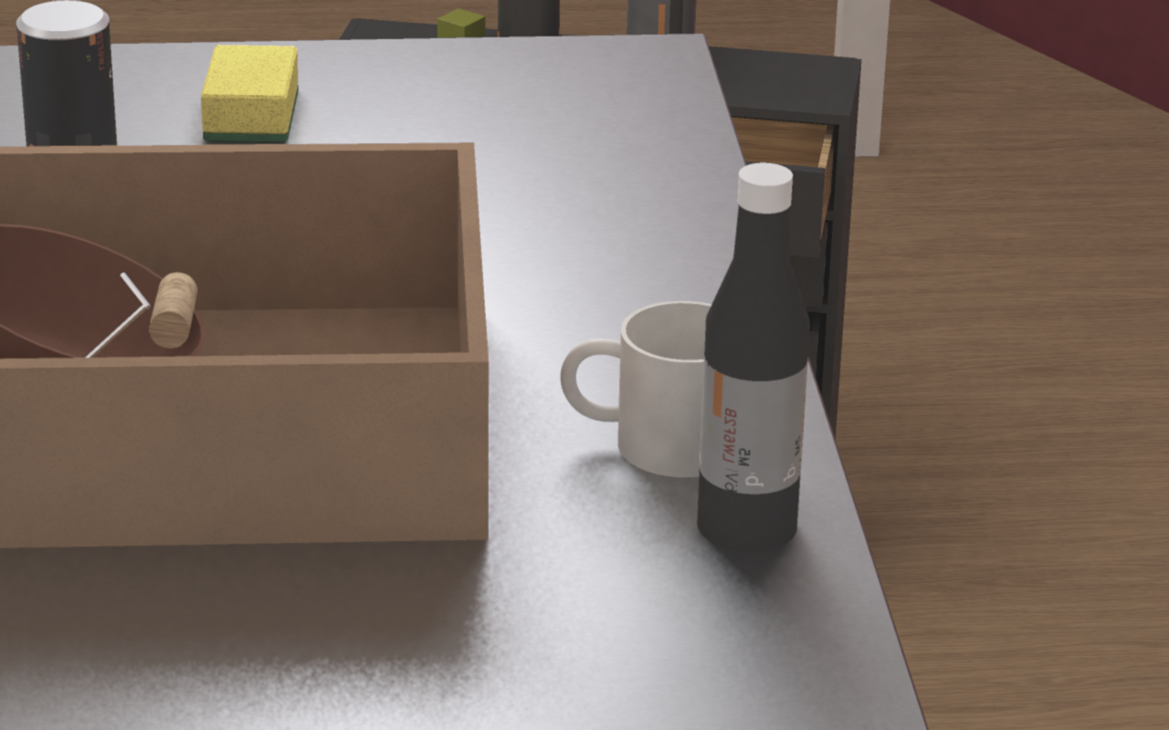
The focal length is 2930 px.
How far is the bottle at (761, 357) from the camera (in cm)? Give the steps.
Physical size ~ 5.9 cm
Endpoints: (705, 355), (808, 360)
Size in pixels = sqrt((808 - 705)**2 + (360 - 355)**2) = 103 px
Distance from the camera = focal length * physical size / size in pixels = 2930 * 5.9 / 103 = 167.8 cm
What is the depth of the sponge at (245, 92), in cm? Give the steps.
Physical size ~ 7.3 cm
Endpoints: (202, 92), (297, 94)
Size in pixels = sqrt((297 - 202)**2 + (94 - 92)**2) = 95 px
Distance from the camera = focal length * physical size / size in pixels = 2930 * 7.3 / 95 = 225.1 cm
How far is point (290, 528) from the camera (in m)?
1.72
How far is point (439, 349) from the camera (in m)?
1.92
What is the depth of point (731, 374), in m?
1.67
